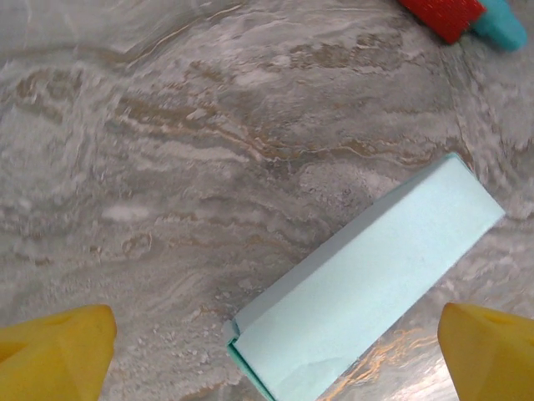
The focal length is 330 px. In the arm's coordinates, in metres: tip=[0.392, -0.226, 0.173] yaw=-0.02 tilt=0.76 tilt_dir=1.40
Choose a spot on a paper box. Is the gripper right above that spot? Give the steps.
Paper box: pixel (367, 288)
Spot straight below the gripper: (259, 318)
Offset right in the picture ≈ 0.049 m
Offset up in the picture ≈ 0.012 m
Picture right, in the arm's axes = (cos(yaw), sin(yaw)) = (cos(-0.02), sin(-0.02)) = (1.000, -0.020)
Picture up, in the arm's axes = (-sin(yaw), cos(yaw)) = (0.020, 1.000)
Move = offset right × picture right + offset up × picture up = 0.049 × (1.000, -0.020) + 0.012 × (0.020, 1.000) = (0.049, 0.011) m
Goal = tip + move = (0.392, -0.226) + (0.049, 0.011) = (0.441, -0.215) m
Distance to move = √(0.049² + 0.011²) = 0.050 m
Lined up (within 0.02 m)? 0.050 ≥ 0.02, so no
